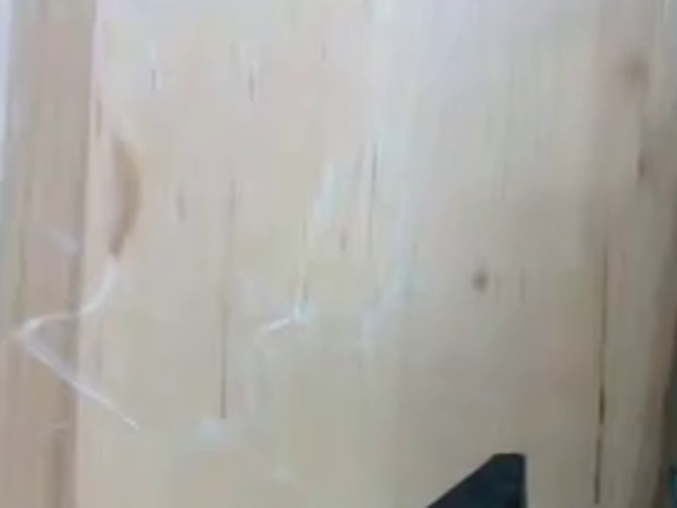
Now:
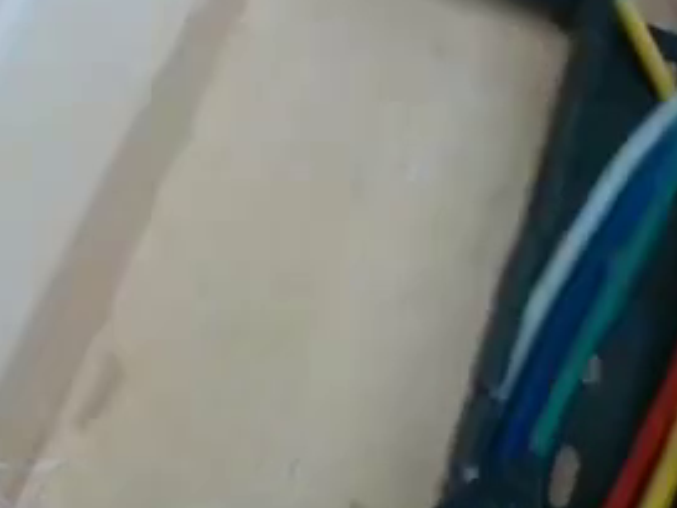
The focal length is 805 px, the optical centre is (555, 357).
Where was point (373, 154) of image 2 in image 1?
out of view
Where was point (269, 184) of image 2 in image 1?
out of view
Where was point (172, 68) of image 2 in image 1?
out of view
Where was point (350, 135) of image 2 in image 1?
out of view
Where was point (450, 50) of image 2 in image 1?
out of view
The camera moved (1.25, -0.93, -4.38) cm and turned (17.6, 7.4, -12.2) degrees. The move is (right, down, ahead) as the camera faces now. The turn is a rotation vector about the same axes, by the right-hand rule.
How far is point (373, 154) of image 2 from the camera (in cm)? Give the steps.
Same point in image 1: out of view, so can't triangulate
Depth by eye ≈ 17.7 cm
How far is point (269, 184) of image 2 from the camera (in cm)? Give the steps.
Same point in image 1: out of view, so can't triangulate
Depth by eye ≈ 17.2 cm
